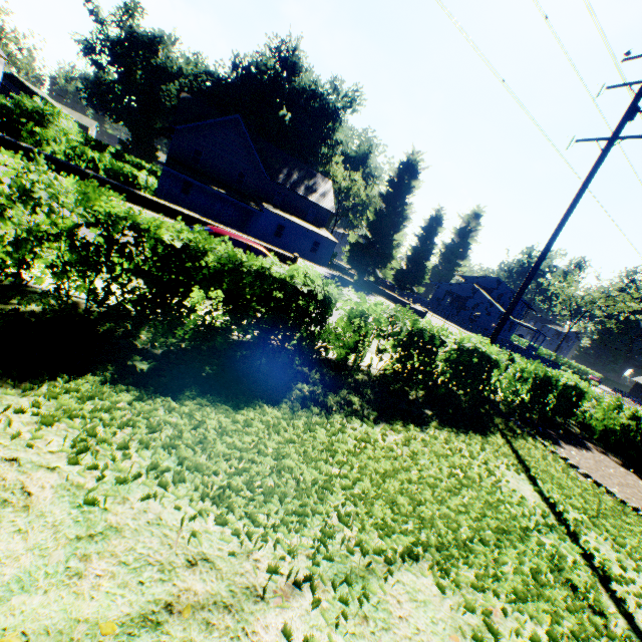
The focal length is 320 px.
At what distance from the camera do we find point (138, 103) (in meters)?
67.9

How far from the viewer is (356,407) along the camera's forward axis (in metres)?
5.95

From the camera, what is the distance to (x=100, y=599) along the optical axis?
1912 millimetres

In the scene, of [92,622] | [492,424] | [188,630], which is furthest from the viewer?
[492,424]

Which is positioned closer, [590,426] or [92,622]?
[92,622]

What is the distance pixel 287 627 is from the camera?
214 cm

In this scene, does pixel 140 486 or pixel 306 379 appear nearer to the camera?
pixel 140 486

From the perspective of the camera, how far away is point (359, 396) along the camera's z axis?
644cm

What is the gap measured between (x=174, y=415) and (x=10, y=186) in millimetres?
3048

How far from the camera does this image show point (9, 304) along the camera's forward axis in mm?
4262

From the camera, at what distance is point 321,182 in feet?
149

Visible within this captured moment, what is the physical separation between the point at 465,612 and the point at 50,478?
3.67m

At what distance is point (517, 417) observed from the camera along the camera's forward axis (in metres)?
10.4

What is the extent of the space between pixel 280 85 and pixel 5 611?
2396 inches

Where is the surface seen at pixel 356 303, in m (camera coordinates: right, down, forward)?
(0.70, -0.35, 6.34)

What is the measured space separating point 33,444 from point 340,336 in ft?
15.4

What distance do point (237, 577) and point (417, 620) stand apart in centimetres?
156

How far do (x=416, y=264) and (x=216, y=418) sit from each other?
54.0 meters

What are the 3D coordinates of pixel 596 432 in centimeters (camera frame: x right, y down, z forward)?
(1050, 427, 1224)

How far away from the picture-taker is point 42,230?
4.65 meters

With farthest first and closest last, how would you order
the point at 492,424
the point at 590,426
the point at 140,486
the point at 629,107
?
1. the point at 590,426
2. the point at 629,107
3. the point at 492,424
4. the point at 140,486

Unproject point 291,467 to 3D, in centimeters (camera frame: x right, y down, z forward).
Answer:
(-33, 166, 362)

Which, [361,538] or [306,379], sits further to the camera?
[306,379]
